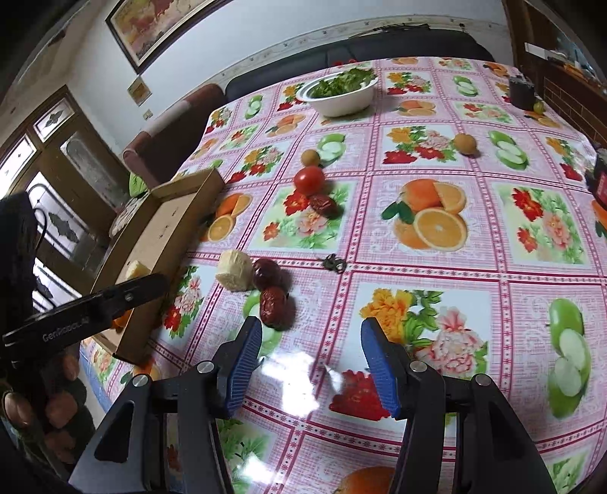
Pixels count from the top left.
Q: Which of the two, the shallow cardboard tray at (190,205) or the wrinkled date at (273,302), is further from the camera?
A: shallow cardboard tray
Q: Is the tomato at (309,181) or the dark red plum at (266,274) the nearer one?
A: dark red plum
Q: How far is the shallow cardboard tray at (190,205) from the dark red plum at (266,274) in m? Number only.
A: 0.177
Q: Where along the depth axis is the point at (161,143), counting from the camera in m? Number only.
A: 1.111
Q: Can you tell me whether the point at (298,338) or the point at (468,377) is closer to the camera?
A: point at (468,377)
